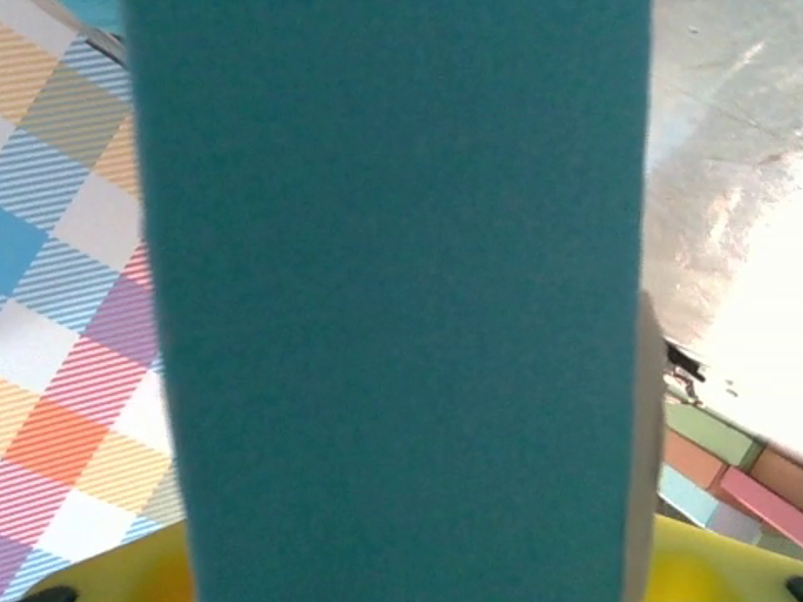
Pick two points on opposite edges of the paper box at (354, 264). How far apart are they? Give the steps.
Physical size ≈ 3.7 cm
Opposite edges: (154, 267), (639, 260)
Size in pixels = √((639 − 154)² + (267 − 260)²) = 485 px
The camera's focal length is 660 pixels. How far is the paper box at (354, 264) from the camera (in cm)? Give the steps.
Depth = focal length × physical size ÷ size in pixels = 660 × 3.7 ÷ 485 = 5.0 cm
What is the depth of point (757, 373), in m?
0.40
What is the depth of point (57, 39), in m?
0.71
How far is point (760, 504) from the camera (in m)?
0.74
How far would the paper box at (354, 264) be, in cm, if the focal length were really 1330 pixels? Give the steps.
Depth = focal length × physical size ÷ size in pixels = 1330 × 3.7 ÷ 485 = 10.1 cm
